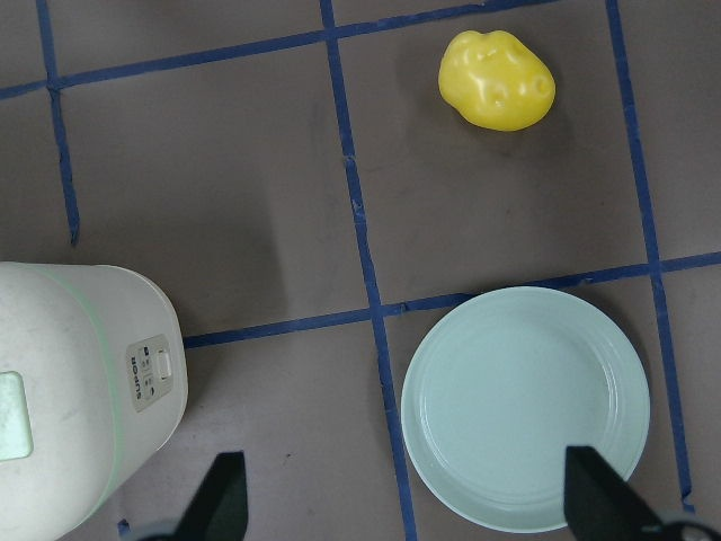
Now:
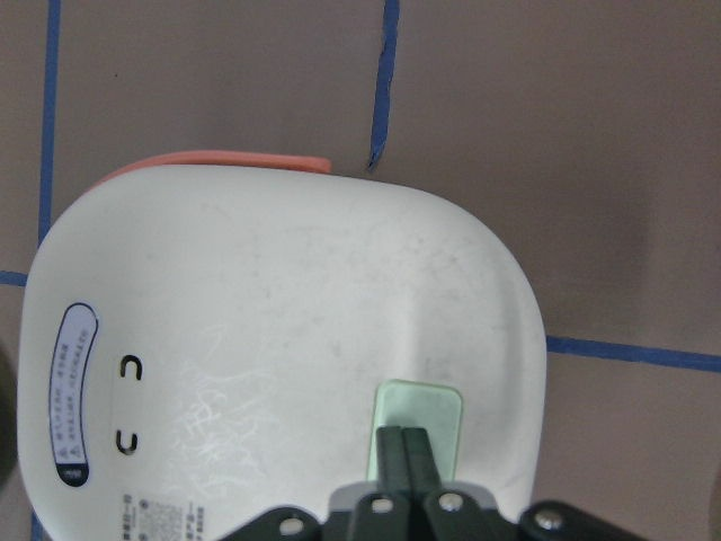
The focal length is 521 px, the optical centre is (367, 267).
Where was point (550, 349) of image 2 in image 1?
[233, 339]
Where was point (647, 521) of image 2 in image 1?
[333, 441]
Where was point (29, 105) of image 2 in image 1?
out of view
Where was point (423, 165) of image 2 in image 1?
[110, 232]
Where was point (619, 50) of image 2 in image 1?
[219, 124]
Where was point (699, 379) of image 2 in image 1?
[335, 331]
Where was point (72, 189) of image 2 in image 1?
out of view
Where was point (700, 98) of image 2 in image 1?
[279, 145]
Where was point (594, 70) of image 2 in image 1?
[207, 141]
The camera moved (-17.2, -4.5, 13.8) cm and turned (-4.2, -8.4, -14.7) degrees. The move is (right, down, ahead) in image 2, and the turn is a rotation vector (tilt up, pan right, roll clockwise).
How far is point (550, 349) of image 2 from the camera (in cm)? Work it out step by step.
Same point in image 1: (233, 339)
Lens distortion: small
Corrected for the turn = (233, 339) rotated by (4.2, 8.4, 14.7) degrees = (303, 274)
Shift in x = 303 - 550 = -247 px
Pixels from centre = 303 - 367 = -64 px
Depth = (focal length * move right - pixels from centre * move ahead) / shift = (521 * (-17.2) - (-64) * 13.8) / (-247) = (-8961.2 - (-883.2)) / (-247) = -8078 / (-247) = 32.7 cm
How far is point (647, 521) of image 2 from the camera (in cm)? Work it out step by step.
Same point in image 1: (333, 441)
Lens distortion: small
Corrected for the turn = (333, 441) rotated by (4.2, 8.4, 14.7) degrees = (371, 395)
Shift in x = 371 - 647 = -276 px
Pixels from centre = 371 - 367 = 4 px
Depth = (focal length * move right - pixels from centre * move ahead) / shift = (521 * (-17.2) - 4 * 13.8) / (-276) = (-8961.2 - 55.2) / (-276) = -9016.4 / (-276) = 32.7 cm
